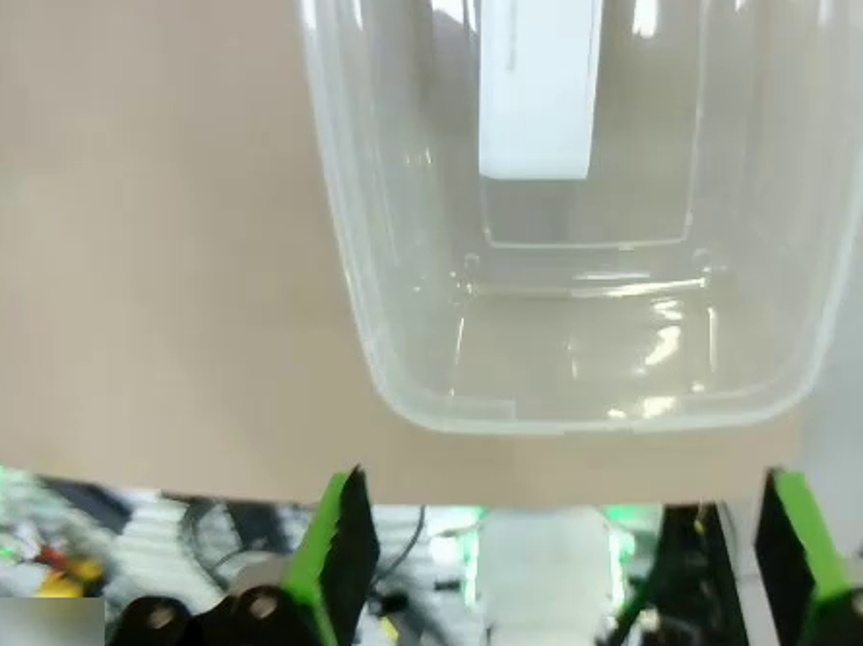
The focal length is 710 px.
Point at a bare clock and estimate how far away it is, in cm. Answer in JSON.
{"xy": [542, 8], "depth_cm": 26.1}
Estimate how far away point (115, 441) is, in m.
0.476
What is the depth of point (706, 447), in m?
0.471
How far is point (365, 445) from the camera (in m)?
0.471
